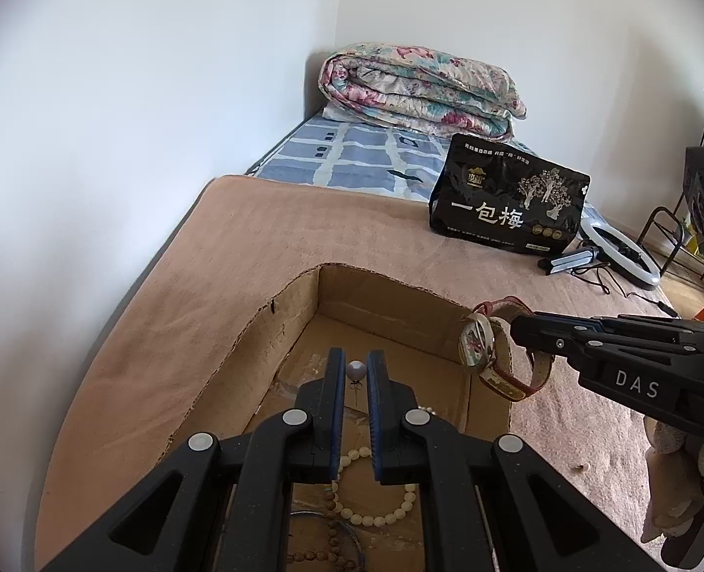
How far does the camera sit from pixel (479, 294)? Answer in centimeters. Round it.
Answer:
34 cm, roughly.
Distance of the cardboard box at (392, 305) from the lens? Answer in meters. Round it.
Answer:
That's 0.25 m.
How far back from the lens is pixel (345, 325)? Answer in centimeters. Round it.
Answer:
The camera is 27 cm from pixel (345, 325).
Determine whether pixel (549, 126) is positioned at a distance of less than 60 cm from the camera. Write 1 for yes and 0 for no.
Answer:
0
